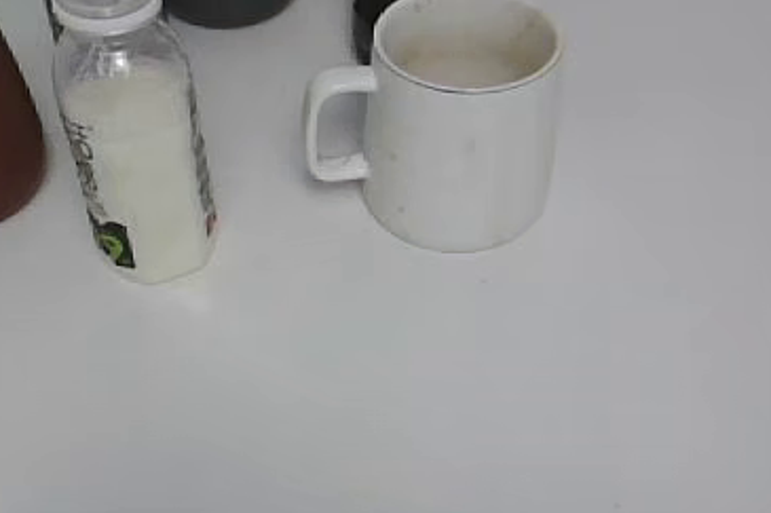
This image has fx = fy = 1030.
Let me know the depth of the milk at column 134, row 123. About 39.8 centimeters
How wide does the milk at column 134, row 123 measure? About 5.1 centimeters
